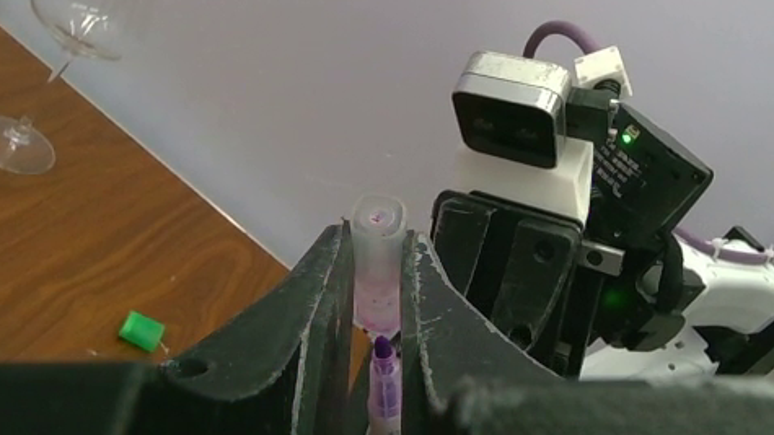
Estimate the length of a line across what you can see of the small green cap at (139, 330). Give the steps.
Real size ≈ 3.4 cm
Edge pixels: (122, 322), (160, 341)
Size in the image = √((160 - 122)² + (341 - 322)²) = 42 px
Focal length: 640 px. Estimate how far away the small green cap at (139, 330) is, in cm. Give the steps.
Depth = focal length × real size / size in the image = 640 × 3.4 / 42 = 51.8 cm
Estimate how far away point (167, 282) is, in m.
0.599
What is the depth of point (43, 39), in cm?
81.8
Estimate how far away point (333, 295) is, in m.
0.105
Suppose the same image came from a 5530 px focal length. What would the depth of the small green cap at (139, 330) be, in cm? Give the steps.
Depth = focal length × real size / size in the image = 5530 × 3.4 / 42 = 447.7 cm
